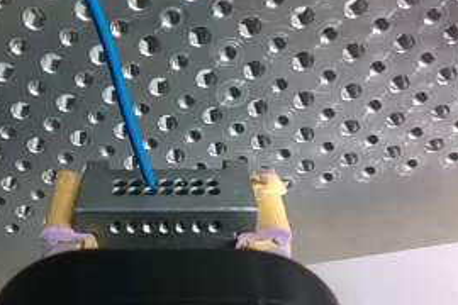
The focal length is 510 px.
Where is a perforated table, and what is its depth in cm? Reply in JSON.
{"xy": [350, 68], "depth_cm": 21.1}
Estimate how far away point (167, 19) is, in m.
0.196
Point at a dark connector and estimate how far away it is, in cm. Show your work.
Location: (165, 212)
Opposite edges: (75, 205), (255, 205)
Span in the image = 255 - 75 = 180 px
Real span ≈ 3.9 cm
Distance = focal length × real span / span in the image = 510 × 3.9 / 180 = 11.1 cm
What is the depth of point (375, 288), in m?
0.317
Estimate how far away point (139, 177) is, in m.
0.119
